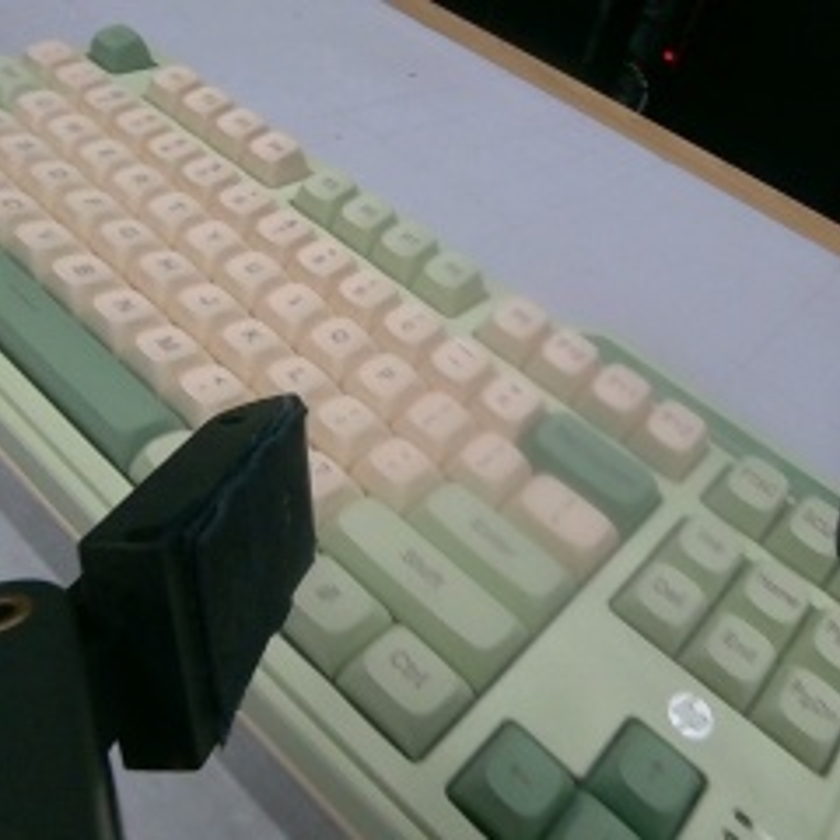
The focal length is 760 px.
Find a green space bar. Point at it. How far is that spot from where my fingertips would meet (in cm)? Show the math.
Where the fingertips would meet: pixel (576, 478), depth: about 11.2 cm
Green space bar: pixel (92, 390), depth: about 18.0 cm
Ahead = object depth - fingertip depth = 18.0 - 11.2 = 6.8 cm
Right of the fingertips: about -11.0 cm
Down from the fingertips: about -1.6 cm
Distance = sqrt(ahead^2 + right^2 + down^2) = sqrt(6.8^2 + (-11.0)^2 + (-1.6)^2) = 13.0 cm
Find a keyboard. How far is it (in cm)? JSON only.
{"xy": [586, 656], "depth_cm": 16.8}
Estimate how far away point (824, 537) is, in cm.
19.4
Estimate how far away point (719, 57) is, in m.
1.769
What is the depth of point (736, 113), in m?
1.758
